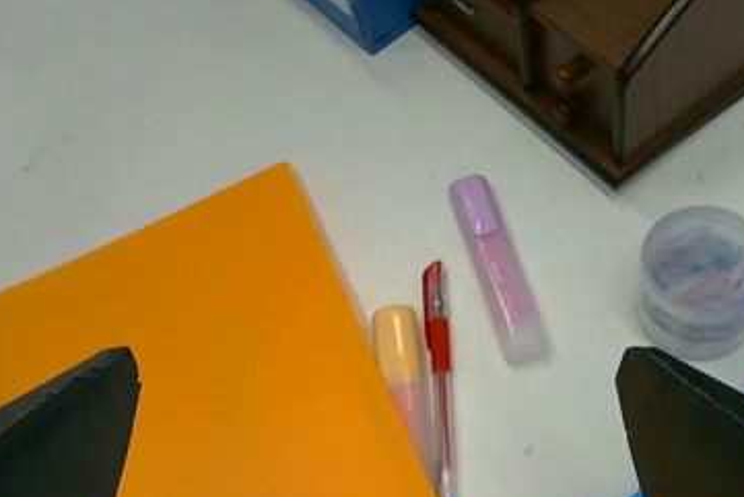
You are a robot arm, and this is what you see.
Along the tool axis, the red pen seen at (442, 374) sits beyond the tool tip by 0.146 metres.
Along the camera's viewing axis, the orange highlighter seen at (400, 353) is 0.423 metres out.
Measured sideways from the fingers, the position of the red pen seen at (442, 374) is 0.033 metres right.
